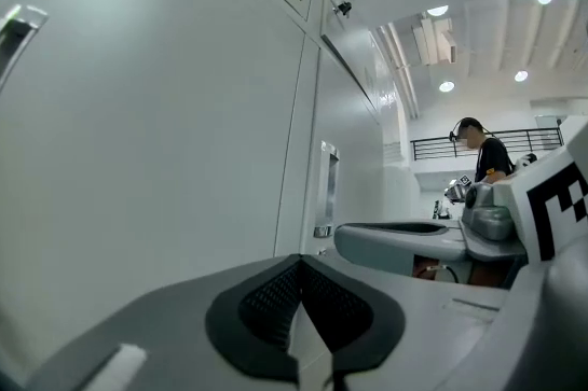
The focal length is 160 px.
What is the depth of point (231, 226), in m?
0.105
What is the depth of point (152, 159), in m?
0.071
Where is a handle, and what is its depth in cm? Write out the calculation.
Position in the image: (328, 152)
Endpoints: (323, 236), (330, 144)
Size in the image = √((330 − 323)² + (236 − 144)²) = 92 px
True size ≈ 11.4 cm
Distance = focal length × true size / size in the image = 160 × 11.4 / 92 = 19.8 cm
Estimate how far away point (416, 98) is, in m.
4.728
